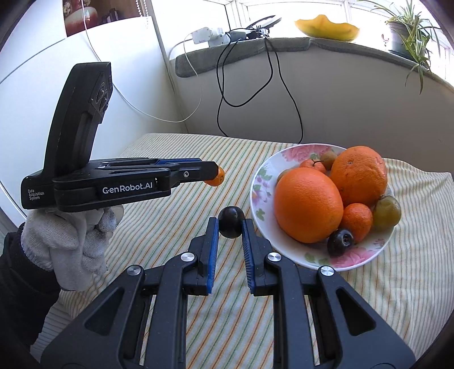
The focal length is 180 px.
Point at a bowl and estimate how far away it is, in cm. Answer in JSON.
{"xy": [260, 182], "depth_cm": 19.9}
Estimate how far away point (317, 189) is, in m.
0.13
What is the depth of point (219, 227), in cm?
12.0
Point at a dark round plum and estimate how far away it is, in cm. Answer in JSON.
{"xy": [231, 226], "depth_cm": 11.8}
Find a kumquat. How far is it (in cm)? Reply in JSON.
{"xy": [219, 178], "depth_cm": 17.2}
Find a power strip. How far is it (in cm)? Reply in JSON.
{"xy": [204, 35], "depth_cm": 39.7}
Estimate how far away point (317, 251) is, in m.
0.13
